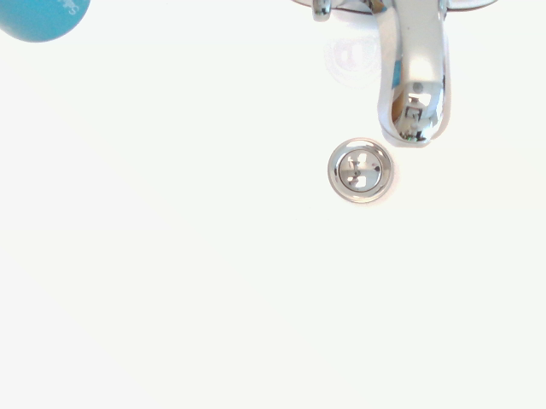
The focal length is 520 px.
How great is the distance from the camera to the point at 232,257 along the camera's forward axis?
451 millimetres

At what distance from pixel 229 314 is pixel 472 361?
206 mm

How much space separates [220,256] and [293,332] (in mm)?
90

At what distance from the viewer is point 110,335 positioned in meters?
0.454

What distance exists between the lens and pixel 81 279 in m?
0.460

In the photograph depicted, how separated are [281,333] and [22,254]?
0.240 m

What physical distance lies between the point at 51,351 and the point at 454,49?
17.26 inches

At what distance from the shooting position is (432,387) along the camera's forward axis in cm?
43.1

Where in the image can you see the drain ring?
(360, 170)

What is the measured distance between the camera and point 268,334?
1.457 feet

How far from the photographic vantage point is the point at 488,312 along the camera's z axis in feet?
1.421

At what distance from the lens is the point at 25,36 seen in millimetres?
482

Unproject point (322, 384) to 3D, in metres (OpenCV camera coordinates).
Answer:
(0.041, 0.156, 0.437)

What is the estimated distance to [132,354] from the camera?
45.1cm

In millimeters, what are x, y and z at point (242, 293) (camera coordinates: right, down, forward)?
(-27, 82, 448)
